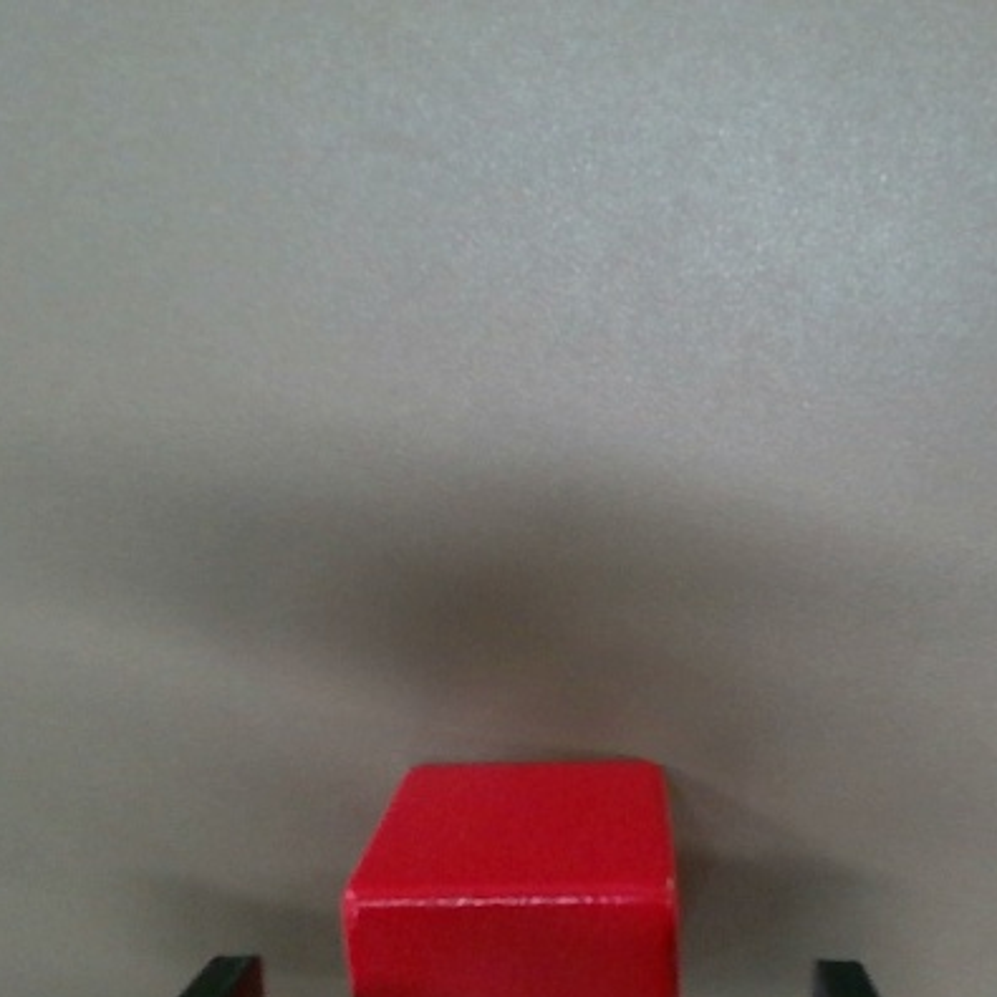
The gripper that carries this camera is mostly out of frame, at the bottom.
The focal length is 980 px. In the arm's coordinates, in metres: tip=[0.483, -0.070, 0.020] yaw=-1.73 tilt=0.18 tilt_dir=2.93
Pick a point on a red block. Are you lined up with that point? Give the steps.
Red block: pixel (518, 973)
Where the gripper would land: (539, 986)
Error right in the picture ≈ -0.002 m
Error up in the picture ≈ 0.016 m
Picture right, in the arm's axes = (cos(yaw), sin(yaw)) = (cos(-1.73), sin(-1.73)) = (-0.159, -0.987)
Picture up, in the arm's axes = (-sin(yaw), cos(yaw)) = (0.987, -0.159)
Move = error right · picture right + error up · picture up = -0.002 · (-0.159, -0.987) + 0.016 · (0.987, -0.159) = (0.016, -0.001) m
Target = tip + move = (0.483, -0.070) + (0.016, -0.001) = (0.499, -0.071) m
Length of the move = √(0.016² + (-0.001)²) = 0.016 m
Lined up (within 0.02 m)? 0.016 < 0.02, so yes
